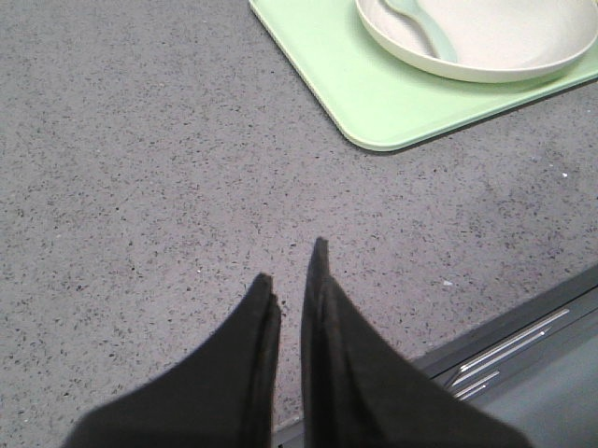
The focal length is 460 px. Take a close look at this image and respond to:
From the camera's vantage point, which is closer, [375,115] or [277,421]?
[277,421]

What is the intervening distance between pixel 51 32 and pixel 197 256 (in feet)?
1.011

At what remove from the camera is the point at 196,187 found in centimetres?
33.6

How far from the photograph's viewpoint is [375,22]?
455 mm

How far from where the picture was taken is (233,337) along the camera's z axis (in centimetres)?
8.5

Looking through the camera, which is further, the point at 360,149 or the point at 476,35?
the point at 476,35

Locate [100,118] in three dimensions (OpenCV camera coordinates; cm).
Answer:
(-16.4, -7.0, 37.9)

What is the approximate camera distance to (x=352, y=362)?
0.077 metres

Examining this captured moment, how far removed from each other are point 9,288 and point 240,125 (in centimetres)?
19.6

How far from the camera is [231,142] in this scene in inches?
14.27

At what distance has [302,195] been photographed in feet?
1.086

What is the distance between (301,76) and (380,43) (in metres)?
0.078

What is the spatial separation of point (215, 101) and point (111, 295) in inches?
7.27

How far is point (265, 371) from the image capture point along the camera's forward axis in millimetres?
90

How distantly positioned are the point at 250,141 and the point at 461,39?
23.1cm

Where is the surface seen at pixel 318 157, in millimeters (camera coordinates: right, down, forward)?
(14, -36, 353)

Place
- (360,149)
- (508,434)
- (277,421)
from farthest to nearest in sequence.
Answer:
(360,149), (277,421), (508,434)

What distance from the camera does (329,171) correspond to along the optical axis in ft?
1.130

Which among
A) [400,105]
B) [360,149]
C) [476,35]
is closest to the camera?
[360,149]

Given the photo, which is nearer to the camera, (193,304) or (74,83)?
(193,304)

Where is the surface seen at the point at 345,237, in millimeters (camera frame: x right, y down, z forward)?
(31, 23, 310)

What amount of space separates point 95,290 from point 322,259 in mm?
207

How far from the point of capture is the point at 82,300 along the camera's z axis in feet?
0.929
